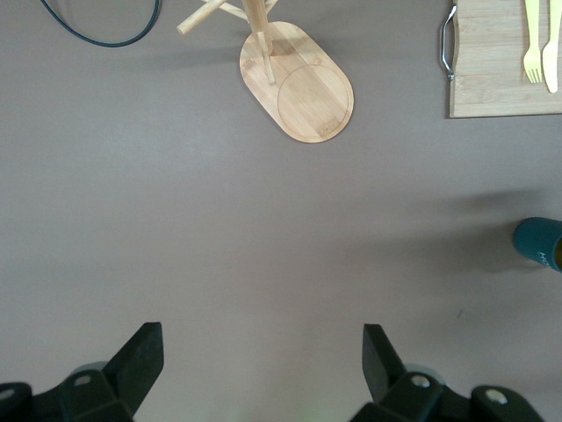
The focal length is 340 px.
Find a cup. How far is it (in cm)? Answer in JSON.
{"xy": [537, 237], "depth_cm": 55.6}
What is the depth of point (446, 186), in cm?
60.5
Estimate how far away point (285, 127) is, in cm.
58.6
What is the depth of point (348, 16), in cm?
56.5
